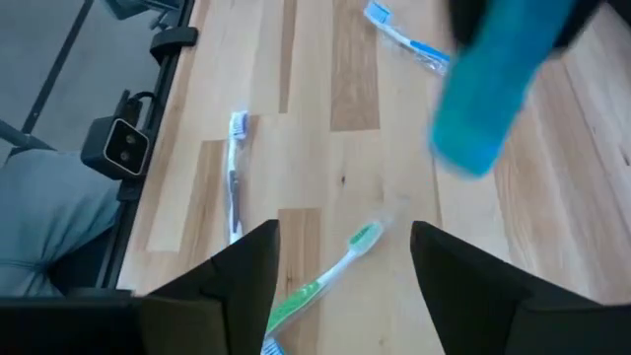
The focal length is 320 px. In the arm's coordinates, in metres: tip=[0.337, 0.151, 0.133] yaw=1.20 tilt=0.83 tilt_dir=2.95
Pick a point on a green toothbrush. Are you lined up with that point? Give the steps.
Green toothbrush: pixel (362, 241)
Spot straight below the gripper: (369, 288)
Error right in the picture: about -0.004 m
Error up in the picture: about 0.034 m
Picture right, in the arm's axes = (cos(yaw), sin(yaw)) = (cos(1.20), sin(1.20)) = (0.362, 0.932)
Picture up, in the arm's axes = (-sin(yaw), cos(yaw)) = (-0.932, 0.362)
Move = error right * picture right + error up * picture up = -0.004 * (0.362, 0.932) + 0.034 * (-0.932, 0.362) = (-0.033, 0.009) m
Target = tip + move = (0.337, 0.151) + (-0.033, 0.009) = (0.304, 0.160) m
Length of the move = sqrt((-0.033)^2 + 0.009^2) = 0.034 m
Lined up (within 0.02 m)? 0.034 >= 0.02, so no
